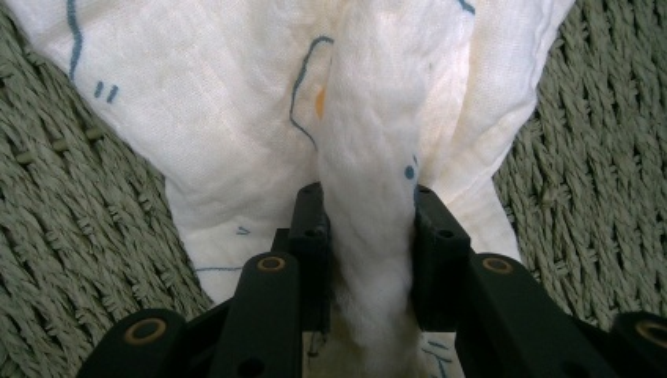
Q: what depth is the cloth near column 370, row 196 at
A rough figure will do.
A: Around 83 millimeters.
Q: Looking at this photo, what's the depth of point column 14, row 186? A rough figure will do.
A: Point column 14, row 186 sits about 103 millimeters away.
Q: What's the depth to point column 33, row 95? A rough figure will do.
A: Maybe 99 millimeters.
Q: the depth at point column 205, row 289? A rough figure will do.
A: Its depth is about 98 millimeters.
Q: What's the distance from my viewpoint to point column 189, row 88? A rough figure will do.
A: I'd estimate 85 millimeters.
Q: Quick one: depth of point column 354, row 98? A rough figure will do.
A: That's 81 millimeters.
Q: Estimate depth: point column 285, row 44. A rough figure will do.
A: The depth is 85 millimeters.
